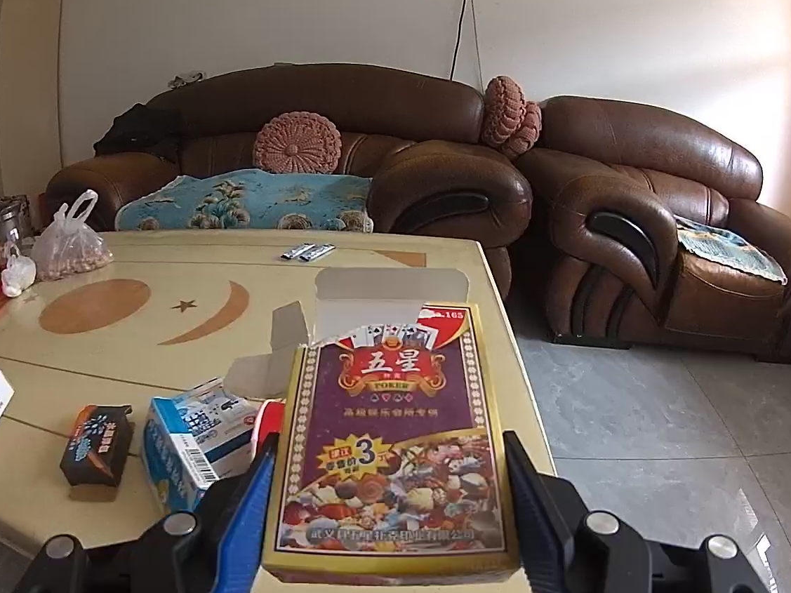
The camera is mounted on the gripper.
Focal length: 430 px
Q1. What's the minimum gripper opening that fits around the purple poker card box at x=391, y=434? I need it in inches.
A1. Approximately 2.2 inches.

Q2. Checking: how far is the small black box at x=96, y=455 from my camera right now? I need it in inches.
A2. Approximately 11.1 inches.

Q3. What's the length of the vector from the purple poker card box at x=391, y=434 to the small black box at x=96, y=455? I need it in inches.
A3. Approximately 12.0 inches.

